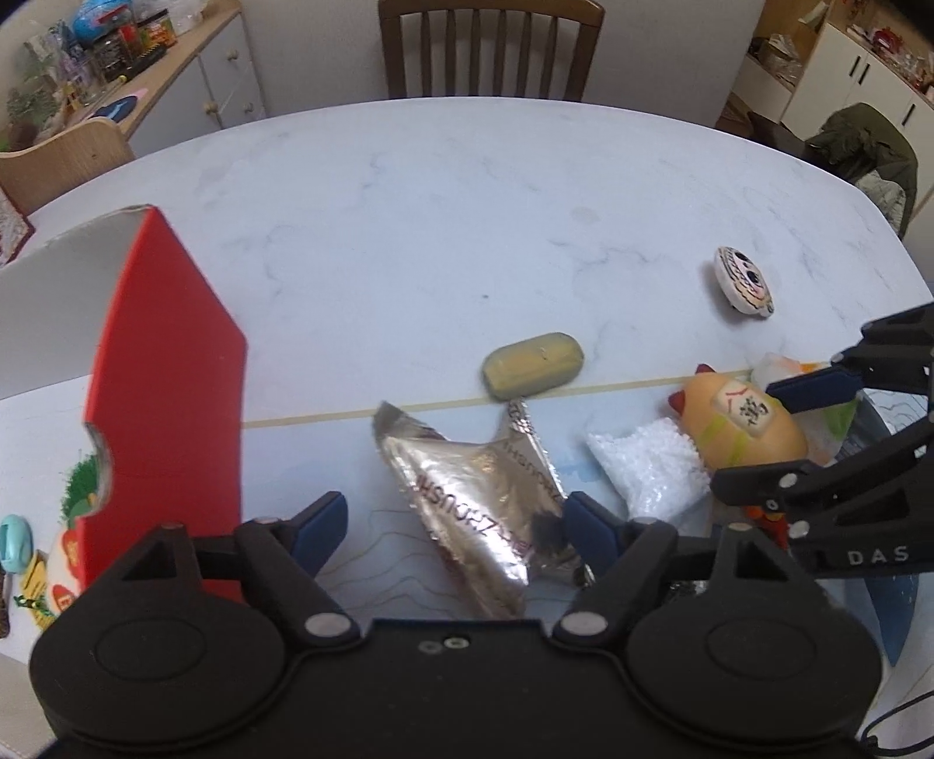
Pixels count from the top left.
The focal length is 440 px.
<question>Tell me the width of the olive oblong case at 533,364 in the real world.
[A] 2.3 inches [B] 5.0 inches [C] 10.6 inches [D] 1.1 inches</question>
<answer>D</answer>
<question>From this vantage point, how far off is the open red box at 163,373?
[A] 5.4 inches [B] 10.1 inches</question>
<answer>A</answer>
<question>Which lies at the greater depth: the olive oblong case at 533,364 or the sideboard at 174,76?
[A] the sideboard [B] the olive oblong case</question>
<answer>A</answer>
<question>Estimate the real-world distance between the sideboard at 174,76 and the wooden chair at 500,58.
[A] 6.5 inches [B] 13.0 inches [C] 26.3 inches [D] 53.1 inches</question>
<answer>C</answer>
